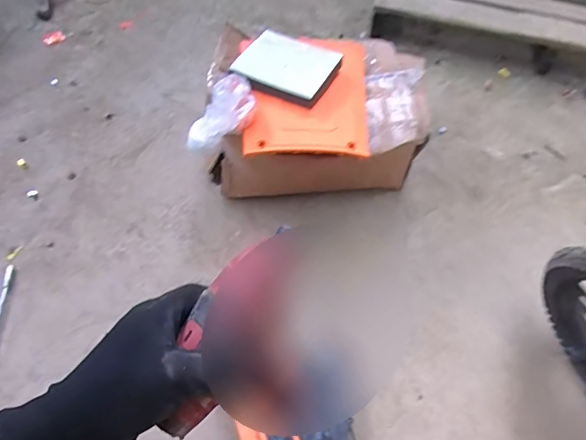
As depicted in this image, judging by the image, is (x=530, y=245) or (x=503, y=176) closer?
(x=530, y=245)

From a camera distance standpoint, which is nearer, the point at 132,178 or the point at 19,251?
the point at 19,251

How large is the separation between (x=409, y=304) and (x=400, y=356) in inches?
4.50

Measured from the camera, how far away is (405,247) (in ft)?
3.29

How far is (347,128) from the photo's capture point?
0.84 m

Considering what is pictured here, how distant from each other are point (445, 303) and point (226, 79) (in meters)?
0.62

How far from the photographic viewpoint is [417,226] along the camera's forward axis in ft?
3.39

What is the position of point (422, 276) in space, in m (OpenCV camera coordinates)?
(0.279, 0.123, 0.957)

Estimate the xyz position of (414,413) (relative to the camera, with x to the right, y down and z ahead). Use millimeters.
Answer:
(216, 343, 788)

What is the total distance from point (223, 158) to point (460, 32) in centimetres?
95.5

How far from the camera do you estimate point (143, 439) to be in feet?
2.41

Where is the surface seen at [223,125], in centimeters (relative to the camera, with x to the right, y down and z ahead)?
(-12.7, -17.1, 80.6)

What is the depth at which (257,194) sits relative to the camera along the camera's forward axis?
1024 mm

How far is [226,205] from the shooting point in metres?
1.03

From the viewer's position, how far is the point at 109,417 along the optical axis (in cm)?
25.1

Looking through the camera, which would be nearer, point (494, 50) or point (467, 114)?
point (467, 114)

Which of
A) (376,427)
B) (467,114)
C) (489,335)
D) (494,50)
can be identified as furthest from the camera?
(494,50)

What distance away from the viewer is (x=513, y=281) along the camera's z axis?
0.94 metres

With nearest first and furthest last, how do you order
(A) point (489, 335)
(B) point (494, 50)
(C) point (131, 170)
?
1. (A) point (489, 335)
2. (C) point (131, 170)
3. (B) point (494, 50)

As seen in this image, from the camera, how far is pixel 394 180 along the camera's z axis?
1027mm

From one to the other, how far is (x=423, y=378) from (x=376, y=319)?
0.14 m

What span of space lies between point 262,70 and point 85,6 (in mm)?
851

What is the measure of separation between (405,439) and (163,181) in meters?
0.76
